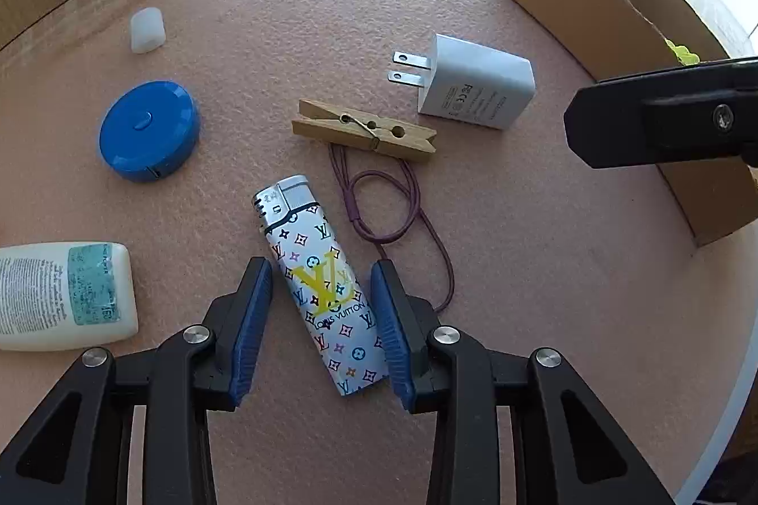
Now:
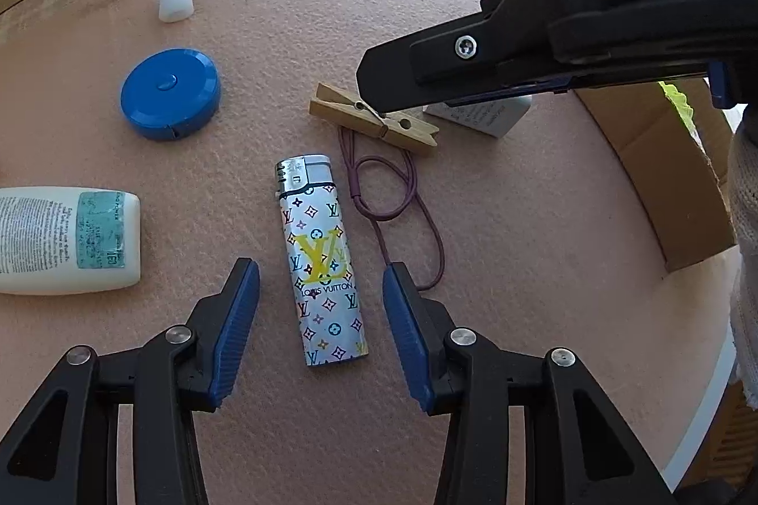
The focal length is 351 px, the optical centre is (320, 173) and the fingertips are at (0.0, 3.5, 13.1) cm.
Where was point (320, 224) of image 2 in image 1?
[313, 250]
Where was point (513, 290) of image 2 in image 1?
[533, 297]
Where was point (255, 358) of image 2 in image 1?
[264, 398]
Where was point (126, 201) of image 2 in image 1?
[113, 253]
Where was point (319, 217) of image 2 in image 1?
[311, 243]
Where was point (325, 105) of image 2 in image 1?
[308, 123]
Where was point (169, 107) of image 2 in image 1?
[147, 147]
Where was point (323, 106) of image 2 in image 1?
[306, 125]
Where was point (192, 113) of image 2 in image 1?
[170, 150]
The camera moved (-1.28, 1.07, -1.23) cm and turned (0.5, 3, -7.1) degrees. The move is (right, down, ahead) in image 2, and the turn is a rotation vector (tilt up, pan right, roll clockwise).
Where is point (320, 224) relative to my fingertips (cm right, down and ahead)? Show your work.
In image 1: (313, 250)
Lens distortion: small
Corrected for the turn = (313, 250) rotated by (-0.5, -3, 7.1) degrees = (285, 251)
Shift in x = 285 - 320 = -35 px
Pixels from centre = 285 - 320 = -35 px
Depth = (focal length * move right - pixels from centre * move ahead) / shift = (351 * (-1.28) - (-35) * (-1.23)) / (-35) = (-449.28 - 43.05) / (-35) = -492.33 / (-35) = 14.1 cm
Right of the camera = (x - centre x) * depth / focal length = (320 - 320) * 14.1 / 351 = 0.0 cm
Down from the camera = (y - centre y) * depth / focal length = (224 - 173) * 14.1 / 351 = 2.0 cm
From the fingertips = (right, down, depth) - fingertips = (0.0, 2.0, 14.1) - (0.0, 3.5, 13.1) = (0.0, -1.5, 1.0) cm
Between the fingers? maybe
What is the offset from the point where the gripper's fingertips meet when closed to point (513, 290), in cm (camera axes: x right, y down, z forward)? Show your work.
In image 1: (533, 297)
Lens distortion: too large to triangulate
Depth by eye ≈ 14.2 cm
Right of the camera ≈ 9.2 cm
Down from the camera ≈ 5.6 cm
From the fingertips = (right, down, depth) - fingertips = (9.2, 5.6, 14.2) - (0.0, 3.5, 13.1) = (9.2, 2.1, 1.1) cm
Between the fingers? no
